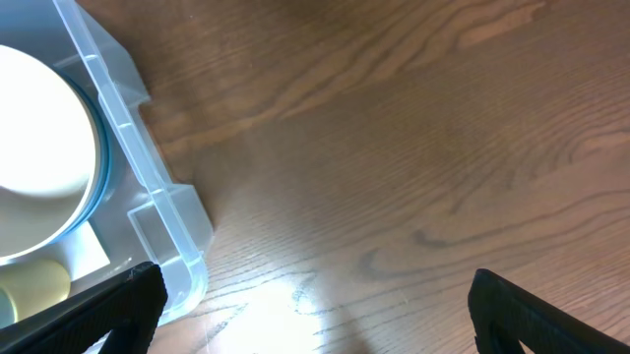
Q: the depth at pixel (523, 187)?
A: 38.0 cm
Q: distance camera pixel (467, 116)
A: 37.0 cm
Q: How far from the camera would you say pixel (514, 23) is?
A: 36.9 cm
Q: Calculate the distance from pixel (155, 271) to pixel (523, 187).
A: 41.5 cm
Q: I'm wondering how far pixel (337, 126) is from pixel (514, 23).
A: 24.2 cm
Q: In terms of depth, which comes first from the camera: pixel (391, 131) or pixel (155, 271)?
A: pixel (155, 271)
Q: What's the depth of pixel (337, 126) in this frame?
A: 36.0 cm
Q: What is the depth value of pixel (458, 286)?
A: 38.0 cm
